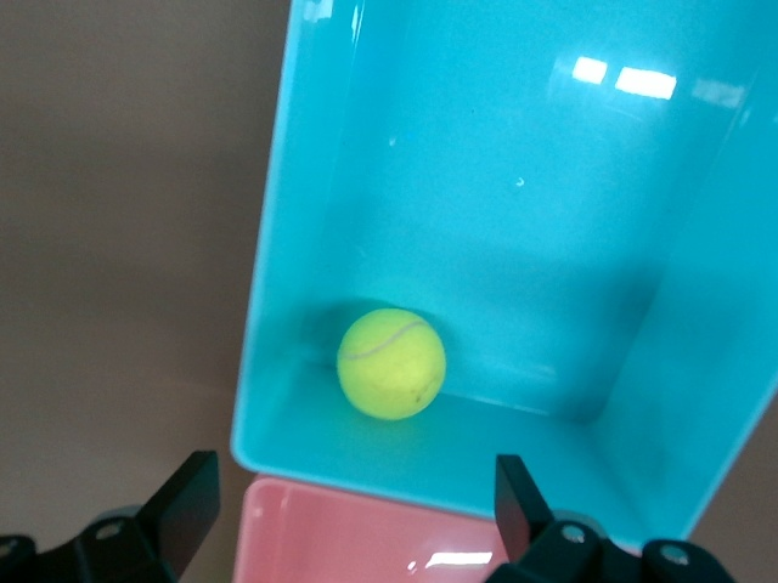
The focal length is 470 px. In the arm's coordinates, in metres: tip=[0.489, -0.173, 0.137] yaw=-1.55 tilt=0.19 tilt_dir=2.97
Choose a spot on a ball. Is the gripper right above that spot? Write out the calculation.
Ball: at (389, 362)
Spot straight below the gripper: (377, 338)
Offset right in the picture ≈ 0.007 m
Offset up in the picture ≈ -0.012 m
Picture right, in the arm's axes = (cos(yaw), sin(yaw)) = (cos(-1.55), sin(-1.55)) = (0.021, -1.000)
Picture up, in the arm's axes = (-sin(yaw), cos(yaw)) = (1.000, 0.021)
Move = offset right × picture right + offset up × picture up = 0.007 × (0.021, -1.000) + (-0.012) × (1.000, 0.021) = (-0.012, -0.007) m
Target = tip + move = (0.489, -0.173) + (-0.012, -0.007) = (0.477, -0.180) m
Length of the move = √((-0.012)² + (-0.007)²) = 0.014 m
Lined up (within 0.02 m)? 0.014 < 0.02, so yes
